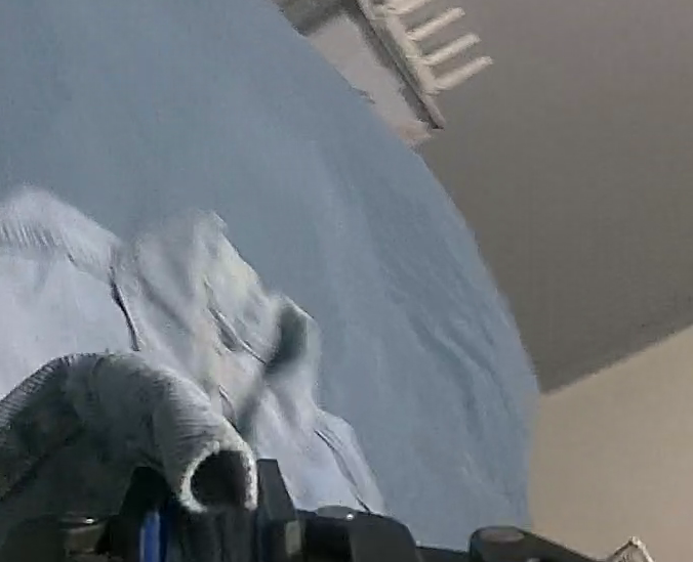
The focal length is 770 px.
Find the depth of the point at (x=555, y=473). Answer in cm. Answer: approximately 274.5 cm
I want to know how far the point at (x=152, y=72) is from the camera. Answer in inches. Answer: approximately 23.2 in
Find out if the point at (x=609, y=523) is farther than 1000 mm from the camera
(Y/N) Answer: Y
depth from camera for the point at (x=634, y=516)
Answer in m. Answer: approximately 2.473 m
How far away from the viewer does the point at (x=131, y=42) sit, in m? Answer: approximately 0.581 m
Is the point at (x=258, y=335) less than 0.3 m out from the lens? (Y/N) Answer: N
